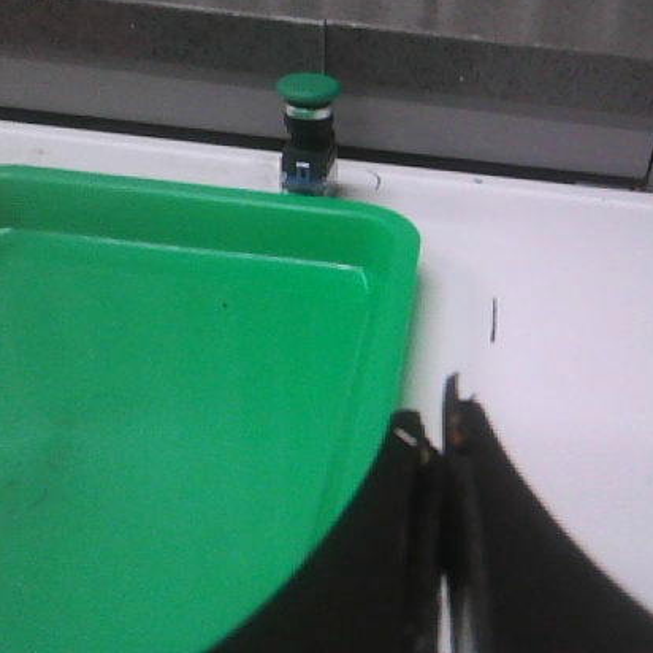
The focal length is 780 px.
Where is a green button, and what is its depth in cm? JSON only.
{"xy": [305, 89], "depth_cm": 45.4}
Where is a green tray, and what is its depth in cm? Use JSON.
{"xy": [164, 363], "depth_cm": 35.2}
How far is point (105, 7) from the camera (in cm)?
50.4
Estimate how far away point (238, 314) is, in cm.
38.7
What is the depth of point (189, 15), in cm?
50.1
